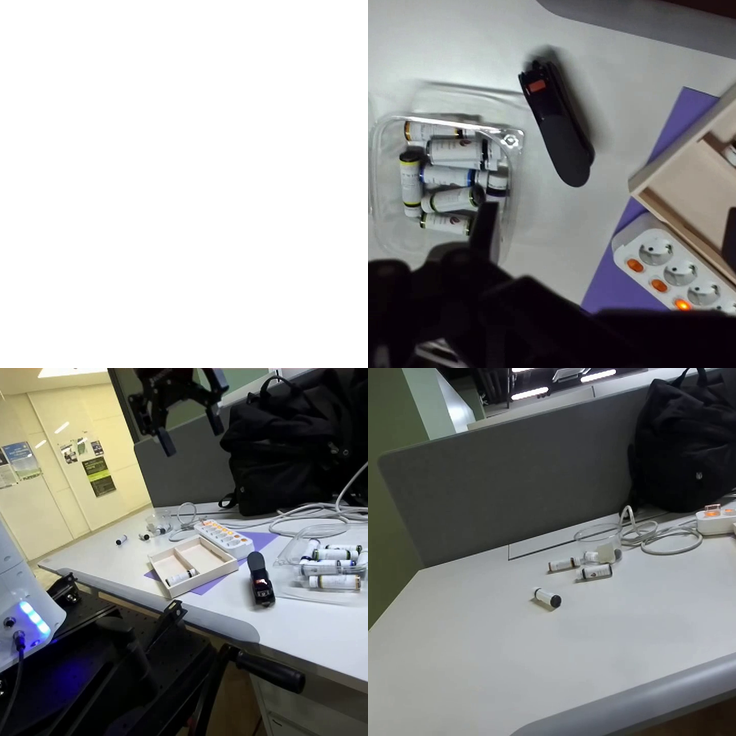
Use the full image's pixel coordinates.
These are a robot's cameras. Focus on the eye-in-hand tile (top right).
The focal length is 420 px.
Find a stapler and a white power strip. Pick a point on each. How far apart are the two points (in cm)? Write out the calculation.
Stapler: pixel (561, 131), depth ≈ 40.6 cm
White power strip: pixel (645, 238), depth ≈ 47.9 cm
Gap across the image ≈ 15.3 cm
Depth gap = 47.9 - 40.6 = 7.3 cm
Distance = sqrt(gap across the image^2 + depth gap^2) = sqrt(15.3^2 + 7.3^2) = 17.0 cm
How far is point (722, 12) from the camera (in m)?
0.404
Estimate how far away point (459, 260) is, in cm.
11.3
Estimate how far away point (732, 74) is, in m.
0.425
